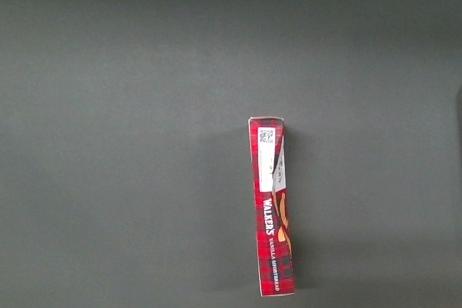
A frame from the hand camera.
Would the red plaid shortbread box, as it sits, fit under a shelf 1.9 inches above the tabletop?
No

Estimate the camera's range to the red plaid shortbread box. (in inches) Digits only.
17

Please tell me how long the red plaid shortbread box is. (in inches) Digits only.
8

